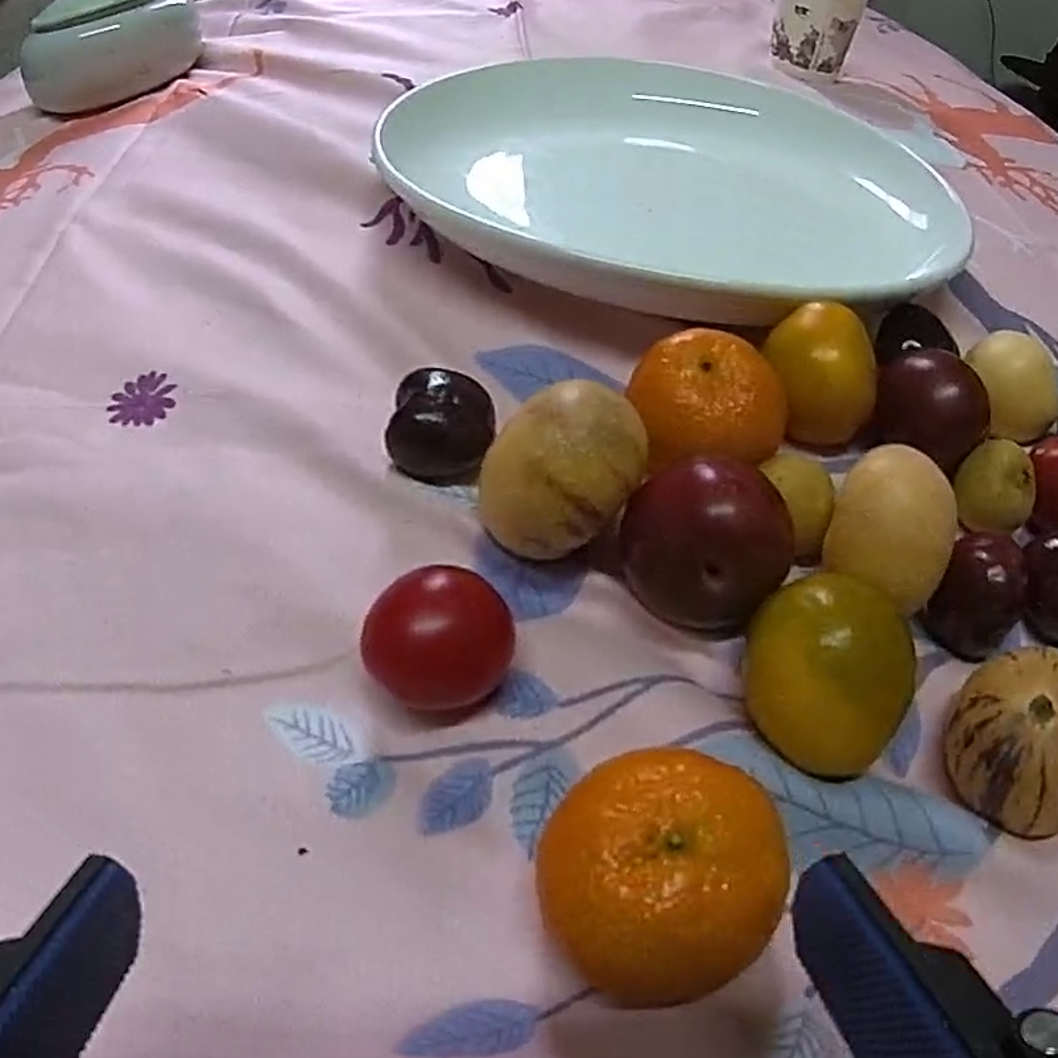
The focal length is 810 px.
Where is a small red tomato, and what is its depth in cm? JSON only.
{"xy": [437, 633], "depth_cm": 16.3}
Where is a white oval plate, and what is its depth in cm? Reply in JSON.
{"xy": [678, 193], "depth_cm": 31.0}
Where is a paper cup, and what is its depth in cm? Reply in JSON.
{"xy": [818, 8], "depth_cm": 39.2}
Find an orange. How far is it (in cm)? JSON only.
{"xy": [664, 872], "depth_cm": 12.2}
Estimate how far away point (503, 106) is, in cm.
34.1
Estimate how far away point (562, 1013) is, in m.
0.14
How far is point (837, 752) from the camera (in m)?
0.15
